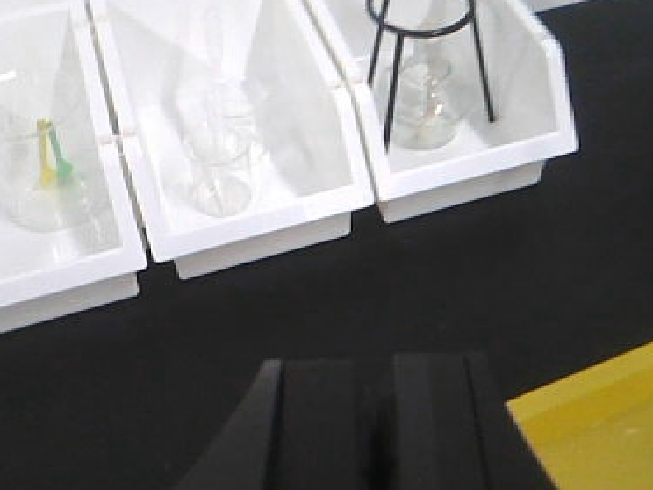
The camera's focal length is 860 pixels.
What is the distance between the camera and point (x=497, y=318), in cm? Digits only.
59.7
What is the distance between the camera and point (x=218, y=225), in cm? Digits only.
58.0
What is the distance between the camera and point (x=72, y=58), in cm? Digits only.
65.4
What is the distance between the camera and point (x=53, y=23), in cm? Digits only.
67.0
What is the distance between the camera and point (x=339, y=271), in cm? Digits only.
63.2
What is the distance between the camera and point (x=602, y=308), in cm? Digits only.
59.7
